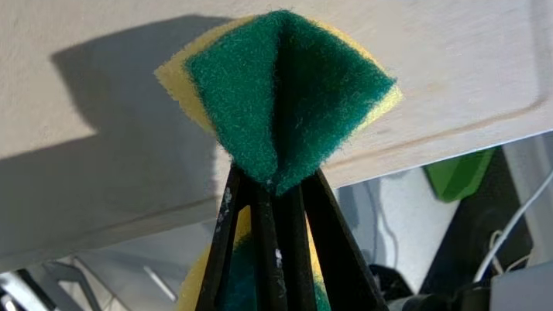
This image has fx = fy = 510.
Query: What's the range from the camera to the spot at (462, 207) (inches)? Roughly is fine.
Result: 33 inches.
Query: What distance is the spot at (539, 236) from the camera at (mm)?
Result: 1083 millimeters.
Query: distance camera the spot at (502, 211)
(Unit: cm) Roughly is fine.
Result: 95 centimeters.
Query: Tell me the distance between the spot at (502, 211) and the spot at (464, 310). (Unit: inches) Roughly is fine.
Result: 21 inches.
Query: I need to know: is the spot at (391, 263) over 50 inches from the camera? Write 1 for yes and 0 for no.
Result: 0
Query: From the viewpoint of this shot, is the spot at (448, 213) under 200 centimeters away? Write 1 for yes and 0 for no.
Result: 1
